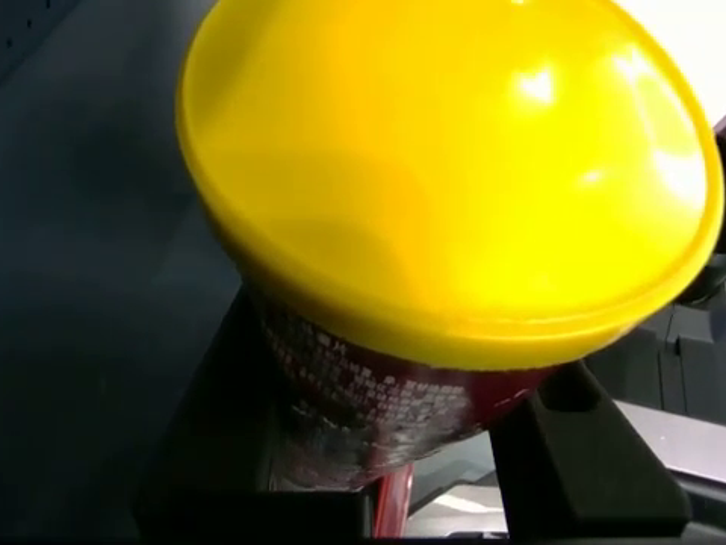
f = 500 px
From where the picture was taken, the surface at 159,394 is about twenty-three centimetres away.
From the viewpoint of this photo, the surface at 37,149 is twenty-eight centimetres away.
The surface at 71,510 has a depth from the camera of twenty centimetres.
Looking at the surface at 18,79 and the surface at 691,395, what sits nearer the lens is the surface at 18,79.
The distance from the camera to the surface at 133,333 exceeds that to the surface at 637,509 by seventeen centimetres.
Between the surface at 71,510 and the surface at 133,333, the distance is eight centimetres.
